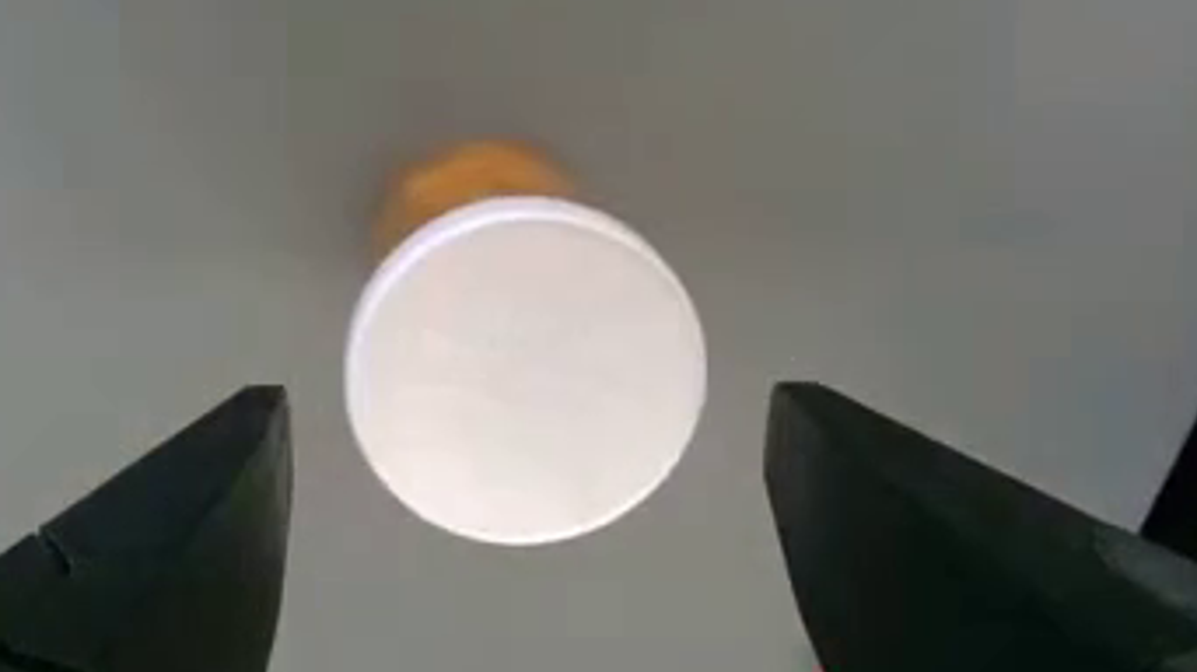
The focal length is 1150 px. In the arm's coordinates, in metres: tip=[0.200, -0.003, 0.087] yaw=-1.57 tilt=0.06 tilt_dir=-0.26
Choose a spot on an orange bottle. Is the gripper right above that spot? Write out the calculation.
Orange bottle: pixel (523, 365)
Going straight down, the gripper lands at: (529, 315)
Offset right in the image: about -0.001 m
Offset up in the image: about -0.007 m
Image right, in the arm's axes = (cos(yaw), sin(yaw)) = (cos(-1.57), sin(-1.57)) = (0.001, -1.000)
Image up, in the arm's axes = (-sin(yaw), cos(yaw)) = (1.000, 0.001)
Move = offset right * image right + offset up * image up = -0.001 * (0.001, -1.000) + (-0.007) * (1.000, 0.001) = (-0.007, 0.001) m
Target = tip + move = (0.200, -0.003) + (-0.007, 0.001) = (0.193, -0.002) m
Distance to move = sqrt((-0.007)^2 + 0.001^2) = 0.007 m
Lined up (within 0.02 m)? 0.007 < 0.02, so yes
